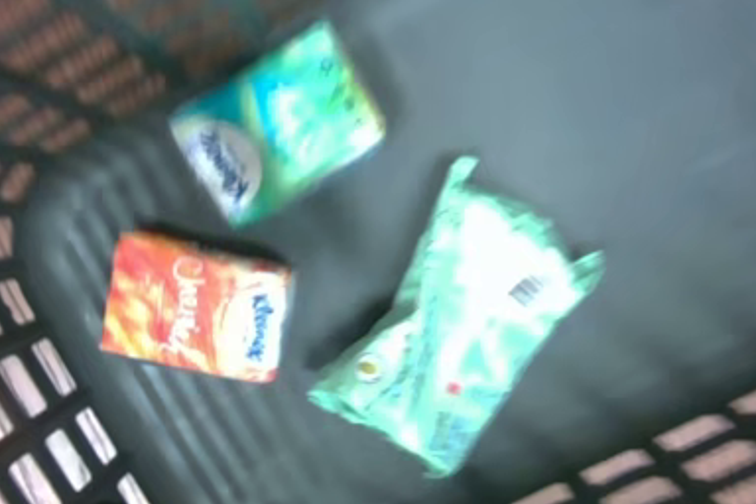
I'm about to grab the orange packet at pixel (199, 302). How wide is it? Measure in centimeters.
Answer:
4.9 cm.
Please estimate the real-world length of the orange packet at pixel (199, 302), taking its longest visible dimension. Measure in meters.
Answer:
0.072 m.
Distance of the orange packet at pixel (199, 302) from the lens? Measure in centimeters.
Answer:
26.5 cm.
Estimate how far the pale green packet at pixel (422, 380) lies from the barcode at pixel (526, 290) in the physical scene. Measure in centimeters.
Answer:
5.8 cm.
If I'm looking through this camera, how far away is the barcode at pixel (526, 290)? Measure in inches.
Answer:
10.6 in.
